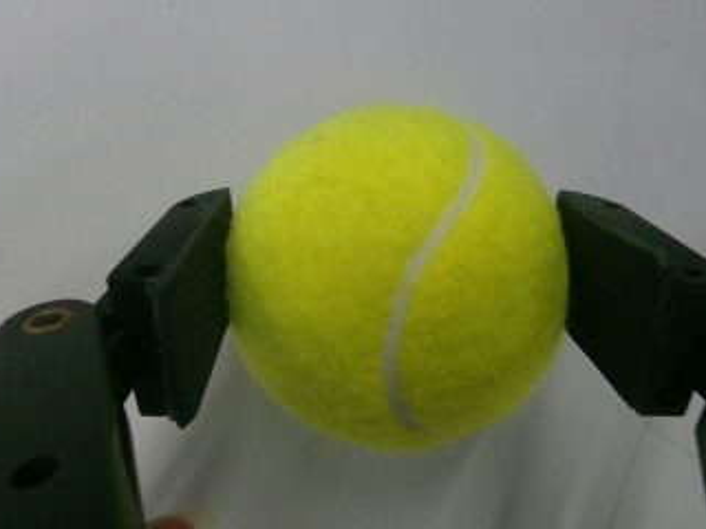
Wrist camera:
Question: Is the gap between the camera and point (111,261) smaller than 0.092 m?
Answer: no

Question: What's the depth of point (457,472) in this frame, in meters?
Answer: 0.121 m

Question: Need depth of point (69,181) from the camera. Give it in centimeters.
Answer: 13.0 cm

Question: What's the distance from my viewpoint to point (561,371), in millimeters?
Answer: 133 mm

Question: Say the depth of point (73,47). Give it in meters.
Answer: 0.142 m

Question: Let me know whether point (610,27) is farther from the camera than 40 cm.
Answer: no

